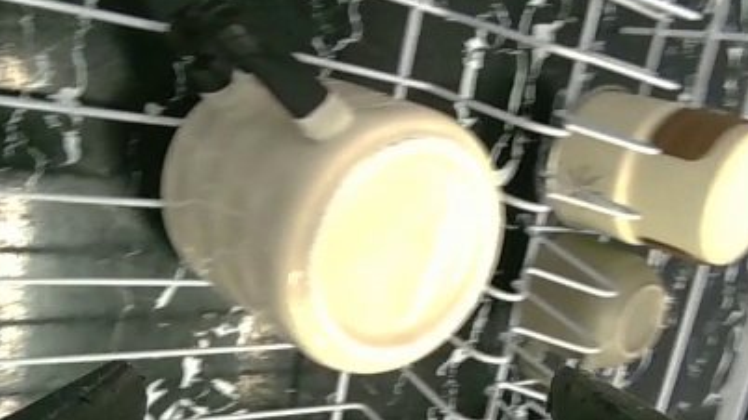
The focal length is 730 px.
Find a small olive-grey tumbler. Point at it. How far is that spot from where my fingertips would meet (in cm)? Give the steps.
Where the fingertips would meet: at (350, 374), depth ≈ 14.9 cm
Small olive-grey tumbler: at (609, 301), depth ≈ 35.2 cm
Forward = object depth − fingertip depth = 35.2 − 14.9 = 20.3 cm
Right of the fingertips ≈ 12.3 cm
Down from the fingertips ≈ -0.9 cm
Distance = √(forward² + right² + down²) = √(20.3² + 12.3² + (-0.9)²) = 23.8 cm
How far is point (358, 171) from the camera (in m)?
0.196
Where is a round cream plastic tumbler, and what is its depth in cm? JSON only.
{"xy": [341, 225], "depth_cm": 19.8}
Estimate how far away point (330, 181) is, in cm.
19.4
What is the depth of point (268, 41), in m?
0.202
